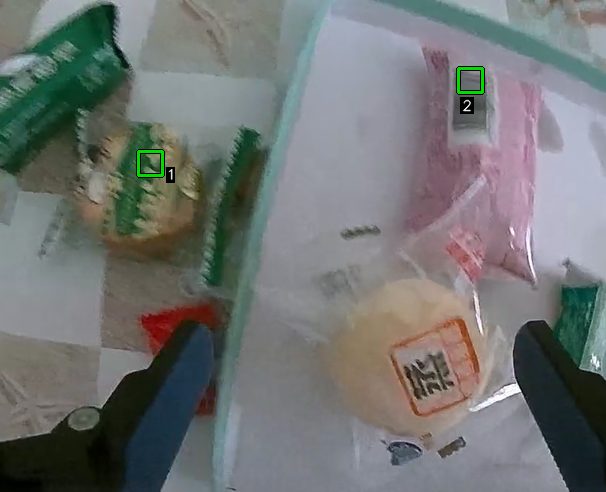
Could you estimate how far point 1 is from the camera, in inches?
6.4 inches
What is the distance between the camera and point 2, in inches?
6.8 inches
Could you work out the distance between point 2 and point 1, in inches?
5.2 inches
